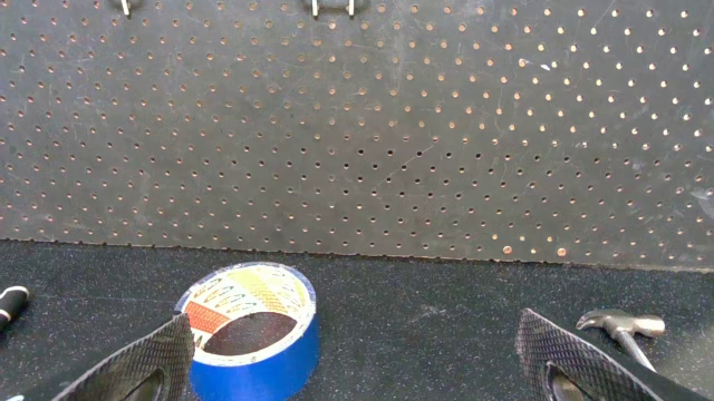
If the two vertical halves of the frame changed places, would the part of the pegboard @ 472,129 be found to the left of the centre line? Yes
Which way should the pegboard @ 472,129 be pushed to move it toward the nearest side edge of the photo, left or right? Right
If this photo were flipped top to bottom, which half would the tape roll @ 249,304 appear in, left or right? Left
